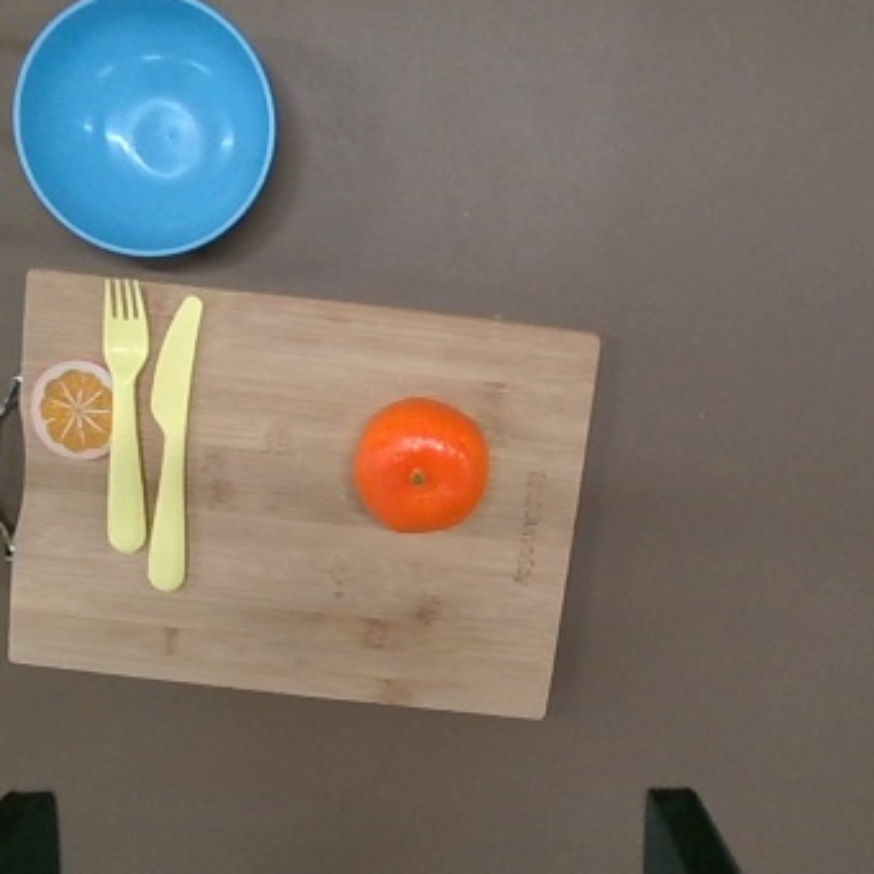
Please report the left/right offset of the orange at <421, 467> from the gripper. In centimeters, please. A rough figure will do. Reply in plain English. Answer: Measured left/right from the fingertips, the orange at <421, 467> sits 1 cm right.
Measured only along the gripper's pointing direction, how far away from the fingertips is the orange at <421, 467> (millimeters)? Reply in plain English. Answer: The forward offset of the orange at <421, 467> from the gripper's fingertips along the approach axis is 364 mm.
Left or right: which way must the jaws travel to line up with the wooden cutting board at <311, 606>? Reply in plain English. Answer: In this image, the wooden cutting board at <311, 606> sits on the gripper's left.
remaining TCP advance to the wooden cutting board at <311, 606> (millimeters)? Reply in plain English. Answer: The forward offset of the wooden cutting board at <311, 606> from the gripper's fingertips along the approach axis is 427 mm.
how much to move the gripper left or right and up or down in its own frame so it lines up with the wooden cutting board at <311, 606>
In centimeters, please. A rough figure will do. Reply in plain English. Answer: The alignment correction needed for the wooden cutting board at <311, 606> in the tool frame is 5 cm left and 8 cm down.
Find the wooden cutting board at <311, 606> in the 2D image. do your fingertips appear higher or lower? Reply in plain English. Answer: In the 2D image, the fingertips appear lower than the wooden cutting board at <311, 606>.
